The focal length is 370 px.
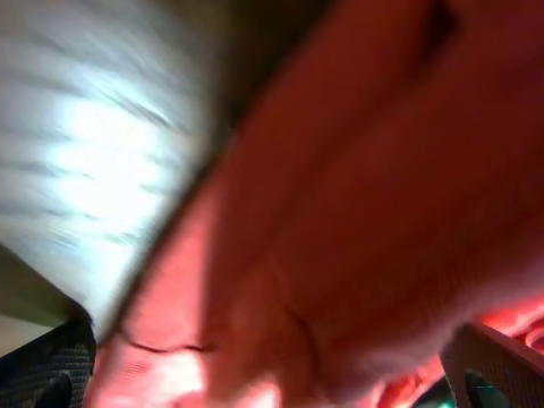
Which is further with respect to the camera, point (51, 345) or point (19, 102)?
point (51, 345)

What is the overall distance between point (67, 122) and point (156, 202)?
23 millimetres

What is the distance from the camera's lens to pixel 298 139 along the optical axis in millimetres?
67

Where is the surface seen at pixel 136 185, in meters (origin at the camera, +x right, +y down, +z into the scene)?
(-0.026, -0.004, 0.069)

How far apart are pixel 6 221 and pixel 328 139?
0.194 feet

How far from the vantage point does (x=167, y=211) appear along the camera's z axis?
0.253 ft

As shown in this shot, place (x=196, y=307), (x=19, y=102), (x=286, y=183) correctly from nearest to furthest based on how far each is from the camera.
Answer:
(x=19, y=102) → (x=286, y=183) → (x=196, y=307)

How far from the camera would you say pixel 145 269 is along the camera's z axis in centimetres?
8.8

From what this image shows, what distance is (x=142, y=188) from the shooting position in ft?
0.230

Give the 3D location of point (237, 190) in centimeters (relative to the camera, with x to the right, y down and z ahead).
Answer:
(-0.7, -0.3, 7.4)

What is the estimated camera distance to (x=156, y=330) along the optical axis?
0.095m

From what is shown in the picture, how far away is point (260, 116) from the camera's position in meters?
0.066

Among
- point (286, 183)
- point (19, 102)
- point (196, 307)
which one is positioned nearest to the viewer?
point (19, 102)

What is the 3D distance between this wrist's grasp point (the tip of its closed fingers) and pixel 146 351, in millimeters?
33

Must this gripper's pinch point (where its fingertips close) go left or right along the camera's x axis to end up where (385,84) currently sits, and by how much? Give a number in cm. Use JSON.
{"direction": "right", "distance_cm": 2.1}

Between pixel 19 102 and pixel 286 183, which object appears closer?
pixel 19 102

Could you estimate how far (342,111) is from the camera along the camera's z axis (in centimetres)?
6.4

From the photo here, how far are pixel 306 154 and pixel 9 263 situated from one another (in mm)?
62

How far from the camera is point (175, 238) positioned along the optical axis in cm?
8.2

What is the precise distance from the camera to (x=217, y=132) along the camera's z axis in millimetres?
67

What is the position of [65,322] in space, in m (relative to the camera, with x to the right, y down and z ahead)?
(-0.052, 0.030, 0.091)

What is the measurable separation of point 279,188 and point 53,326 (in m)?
0.068

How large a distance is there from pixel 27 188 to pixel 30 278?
2.5cm

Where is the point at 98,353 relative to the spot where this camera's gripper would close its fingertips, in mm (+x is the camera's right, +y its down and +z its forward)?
(-46, 8, 7)

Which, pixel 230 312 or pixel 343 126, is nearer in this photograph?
pixel 343 126

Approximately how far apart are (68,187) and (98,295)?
0.035 metres
